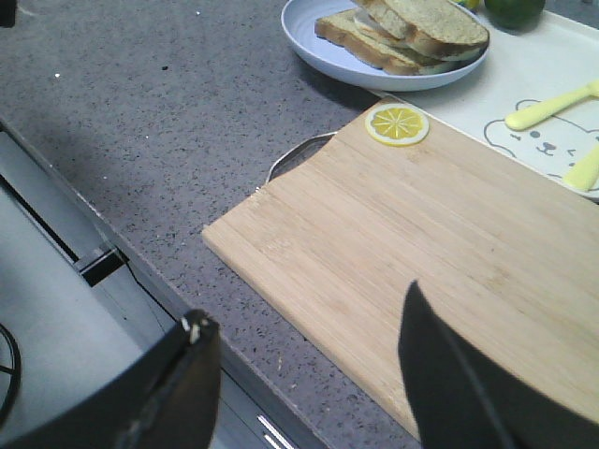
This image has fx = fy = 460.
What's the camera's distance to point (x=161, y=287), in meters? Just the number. 0.36
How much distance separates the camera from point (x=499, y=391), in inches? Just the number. 3
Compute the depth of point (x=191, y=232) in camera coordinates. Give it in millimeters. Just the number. 377
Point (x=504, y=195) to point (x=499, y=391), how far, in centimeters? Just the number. 34
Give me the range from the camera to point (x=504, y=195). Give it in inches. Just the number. 15
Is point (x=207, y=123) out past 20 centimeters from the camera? Yes.
